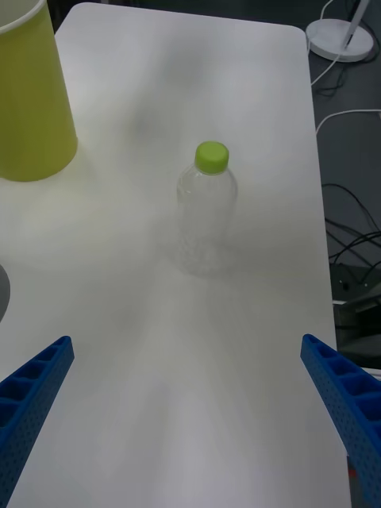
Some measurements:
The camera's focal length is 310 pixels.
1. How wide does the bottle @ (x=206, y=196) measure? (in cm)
6.2 cm
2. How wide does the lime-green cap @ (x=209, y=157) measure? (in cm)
3.0 cm
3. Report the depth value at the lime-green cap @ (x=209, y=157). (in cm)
28.2 cm
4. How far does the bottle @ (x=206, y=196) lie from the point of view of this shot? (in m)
0.311 m
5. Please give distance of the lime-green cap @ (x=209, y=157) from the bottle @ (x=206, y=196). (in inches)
1.6 in
